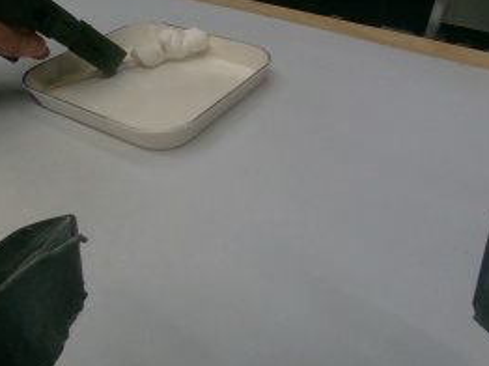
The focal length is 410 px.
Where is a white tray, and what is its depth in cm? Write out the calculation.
Position in the image: (153, 105)
Opposite edges: (49, 108), (256, 84)
Span in pixels = √((256 - 49)² + (108 - 84)²) = 208 px
Real span ≈ 15.0 cm
Distance from the camera = focal length · real span / span in pixels = 410 · 15.0 / 208 = 29.6 cm
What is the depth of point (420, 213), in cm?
22.2
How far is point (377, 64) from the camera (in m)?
0.36
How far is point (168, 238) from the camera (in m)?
0.21
